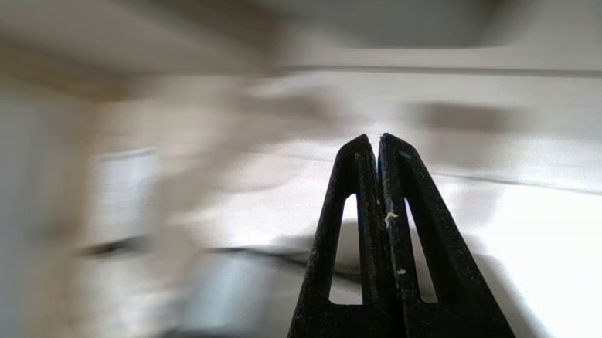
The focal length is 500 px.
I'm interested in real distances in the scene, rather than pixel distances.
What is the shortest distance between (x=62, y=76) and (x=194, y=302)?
2.023ft

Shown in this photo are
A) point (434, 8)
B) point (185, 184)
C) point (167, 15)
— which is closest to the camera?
point (434, 8)

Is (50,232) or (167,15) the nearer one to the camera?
(167,15)

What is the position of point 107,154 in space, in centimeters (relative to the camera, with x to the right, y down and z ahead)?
(-41.7, -3.1, 111.5)

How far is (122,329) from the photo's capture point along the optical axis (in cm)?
110.0

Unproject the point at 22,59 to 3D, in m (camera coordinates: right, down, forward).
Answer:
(-0.499, -0.197, 0.931)

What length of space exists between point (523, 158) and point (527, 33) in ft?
0.539

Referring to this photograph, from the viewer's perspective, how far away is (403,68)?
29.18 inches

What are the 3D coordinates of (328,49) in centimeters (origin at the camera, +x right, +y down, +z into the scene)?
(4.4, -19.1, 80.0)

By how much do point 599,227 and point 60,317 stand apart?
110.8 cm

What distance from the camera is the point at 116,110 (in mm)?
1143

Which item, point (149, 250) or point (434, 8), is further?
point (149, 250)

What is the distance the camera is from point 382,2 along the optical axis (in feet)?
1.790

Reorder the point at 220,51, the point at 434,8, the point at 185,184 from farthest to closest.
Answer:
1. the point at 185,184
2. the point at 220,51
3. the point at 434,8

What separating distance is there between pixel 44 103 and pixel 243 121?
442mm

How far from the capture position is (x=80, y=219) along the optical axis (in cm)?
116.3

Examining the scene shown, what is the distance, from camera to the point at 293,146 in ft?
2.839

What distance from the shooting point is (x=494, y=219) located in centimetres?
67.1

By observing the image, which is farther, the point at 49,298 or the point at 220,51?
the point at 49,298

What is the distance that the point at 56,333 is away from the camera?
1162mm

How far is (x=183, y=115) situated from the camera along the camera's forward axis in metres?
1.020

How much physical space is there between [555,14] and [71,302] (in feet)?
3.755

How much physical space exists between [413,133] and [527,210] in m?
0.196
